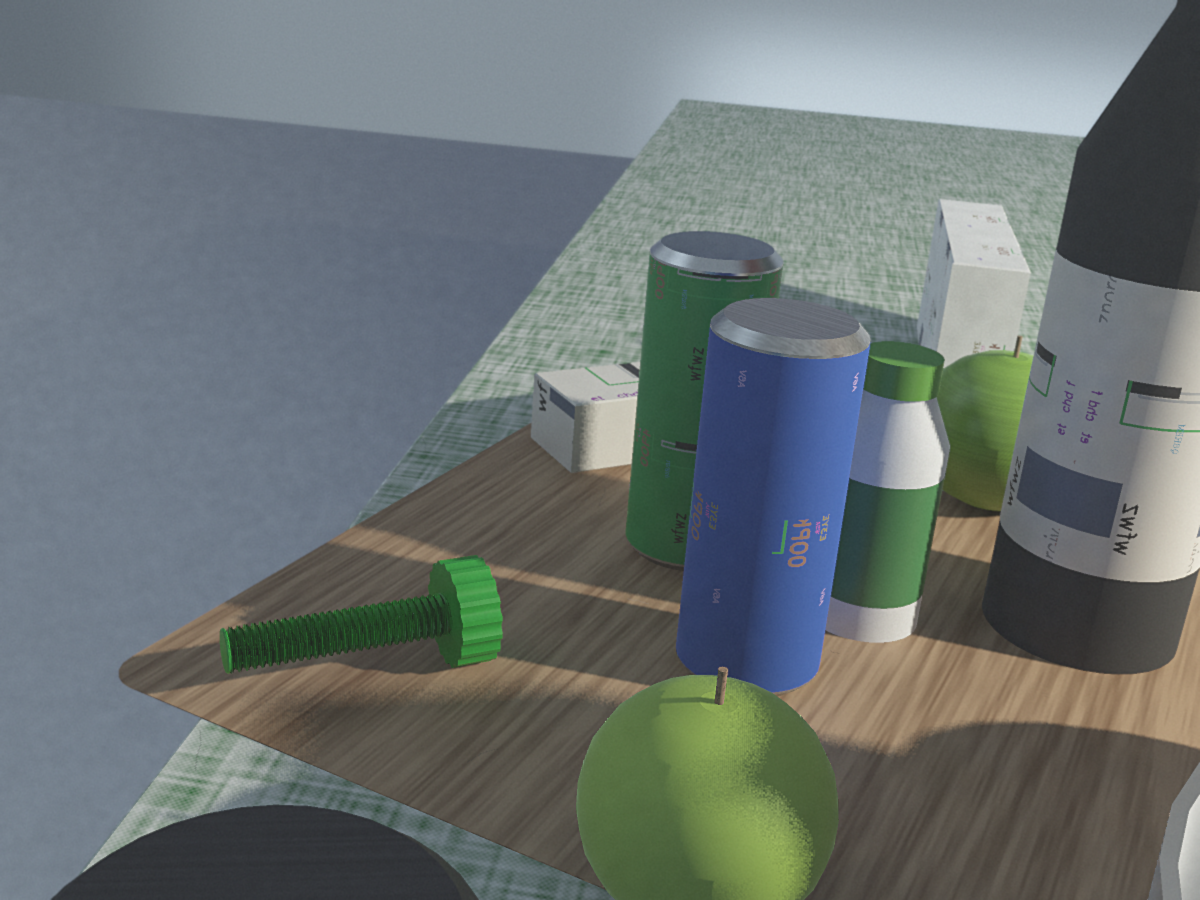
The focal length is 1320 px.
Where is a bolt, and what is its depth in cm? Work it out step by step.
Location: (440, 615)
Endpoints: (220, 647), (499, 605)
Size in pixels = sqrt((499 - 220)^2 + (647 - 605)^2) = 282 px
Physical size ≈ 9.4 cm
Distance from the camera = focal length * physical size / size in pixels = 1320 * 9.4 / 282 = 44.0 cm
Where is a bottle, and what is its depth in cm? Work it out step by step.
Location: (890, 496)
Endpoints: (871, 641), (917, 345)
Size in pixels = sqrt((917 - 871)^2 + (641 - 345)^2) = 300 px
Physical size ≈ 11.5 cm
Distance from the camera = focal length * physical size / size in pixels = 1320 * 11.5 / 300 = 50.6 cm
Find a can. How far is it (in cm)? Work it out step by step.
Location: (769, 489)
Endpoints: (693, 483), (844, 506)
Size in pixels = sqrt((844 - 693)^2 + (506 - 483)^2) = 153 px
Physical size ≈ 5.1 cm
Distance from the camera = focal length * physical size / size in pixels = 1320 * 5.1 / 153 = 44.0 cm
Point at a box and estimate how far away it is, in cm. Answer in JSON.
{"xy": [972, 282], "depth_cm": 71.6}
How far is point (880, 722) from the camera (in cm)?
46.2
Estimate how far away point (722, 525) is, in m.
0.446
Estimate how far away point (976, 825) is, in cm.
41.3
